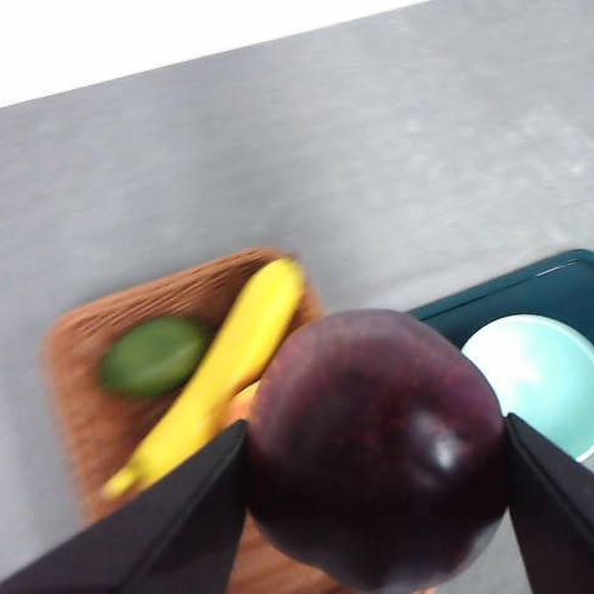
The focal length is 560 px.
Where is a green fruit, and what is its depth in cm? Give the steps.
Location: (152, 354)
Edge pixels: (133, 395), (173, 315)
Size in the image = √((173 - 133)² + (395 - 315)²) = 89 px
Actual size ≈ 6.4 cm
Depth = focal length × actual size / size in the image = 560 × 6.4 / 89 = 40.3 cm
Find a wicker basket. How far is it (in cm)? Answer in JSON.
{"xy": [81, 370], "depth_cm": 41.5}
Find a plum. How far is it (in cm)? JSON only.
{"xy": [378, 446], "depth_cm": 9.4}
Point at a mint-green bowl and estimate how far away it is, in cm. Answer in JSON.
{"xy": [545, 378], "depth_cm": 48.1}
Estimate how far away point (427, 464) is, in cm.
9.4
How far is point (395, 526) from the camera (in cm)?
9.4
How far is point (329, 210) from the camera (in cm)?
54.9
